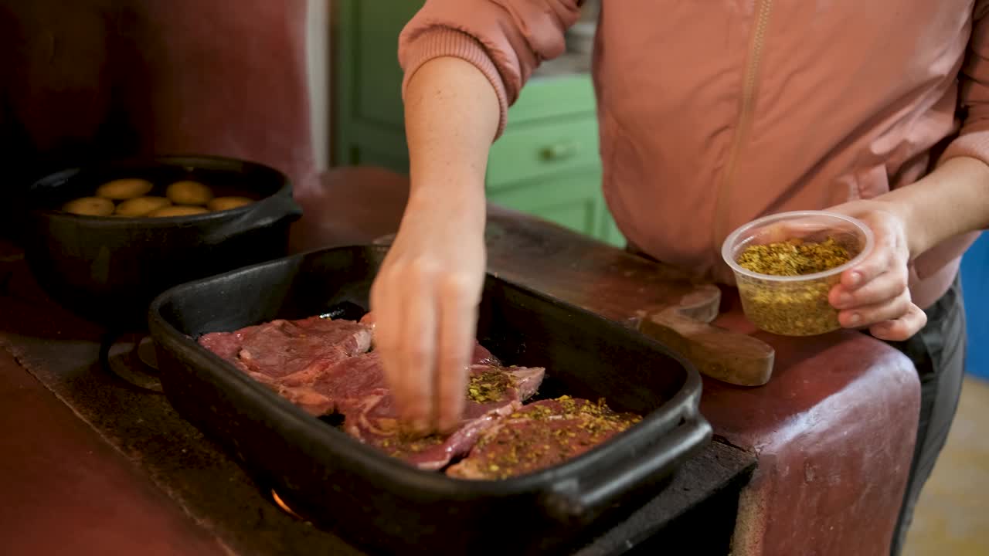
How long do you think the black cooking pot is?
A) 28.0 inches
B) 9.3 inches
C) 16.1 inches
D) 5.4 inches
B) 9.3 inches
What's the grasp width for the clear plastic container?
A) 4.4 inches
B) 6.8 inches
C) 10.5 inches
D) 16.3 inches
A) 4.4 inches
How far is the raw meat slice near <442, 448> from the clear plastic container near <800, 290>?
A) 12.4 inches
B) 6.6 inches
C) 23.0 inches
A) 12.4 inches
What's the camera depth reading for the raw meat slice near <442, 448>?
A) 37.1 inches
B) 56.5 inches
A) 37.1 inches
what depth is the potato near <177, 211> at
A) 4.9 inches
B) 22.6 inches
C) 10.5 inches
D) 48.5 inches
D) 48.5 inches
